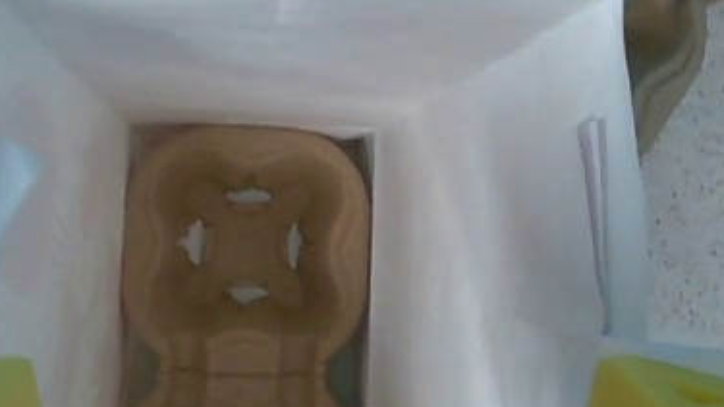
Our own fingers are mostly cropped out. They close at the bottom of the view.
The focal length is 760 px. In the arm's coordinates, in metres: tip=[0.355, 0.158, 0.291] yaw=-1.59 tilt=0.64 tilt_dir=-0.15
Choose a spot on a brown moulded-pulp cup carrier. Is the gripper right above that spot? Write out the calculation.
Brown moulded-pulp cup carrier: pixel (244, 319)
Spot straight below the gripper: (255, 289)
Gap right in the picture ≈ -0.006 m
Gap up in the picture ≈ -0.011 m
Picture right, in the arm's axes = (cos(yaw), sin(yaw)) = (cos(-1.59), sin(-1.59)) = (-0.019, -1.000)
Picture up, in the arm's axes = (-sin(yaw), cos(yaw)) = (1.000, -0.019)
Move = gap right × picture right + gap up × picture up = -0.006 × (-0.019, -1.000) + (-0.011) × (1.000, -0.019) = (-0.011, 0.006) m
Target = tip + move = (0.355, 0.158) + (-0.011, 0.006) = (0.344, 0.164) m
Length of the move = √((-0.011)² + 0.006²) = 0.013 m
Lined up (within 0.02 m)? 0.013 < 0.02, so yes
